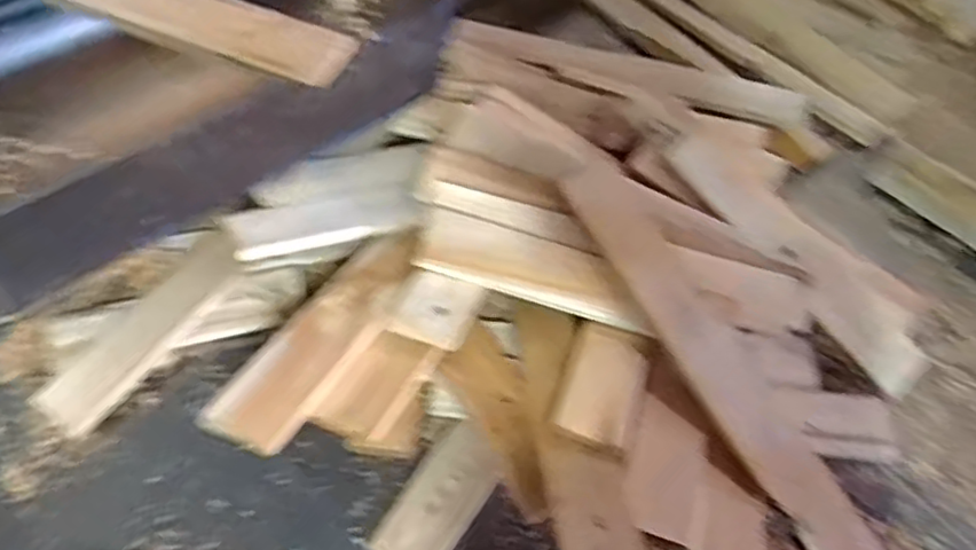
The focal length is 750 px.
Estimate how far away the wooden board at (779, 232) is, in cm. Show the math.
Endpoints: (694, 133), (922, 375)
Real span ≈ 38.9 cm
Span in the image = √((922 − 694)² + (375 − 133)²) = 332 px
Distance from the camera = focal length × real span / span in the image = 750 × 38.9 / 332 = 87.9 cm
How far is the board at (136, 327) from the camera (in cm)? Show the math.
Endpoints: (50, 420), (235, 246)
Real span ≈ 28.1 cm
Span in the image = √((235 − 50)² + (420 − 246)²) = 254 px
Distance from the camera = focal length × real span / span in the image = 750 × 28.1 / 254 = 83.0 cm
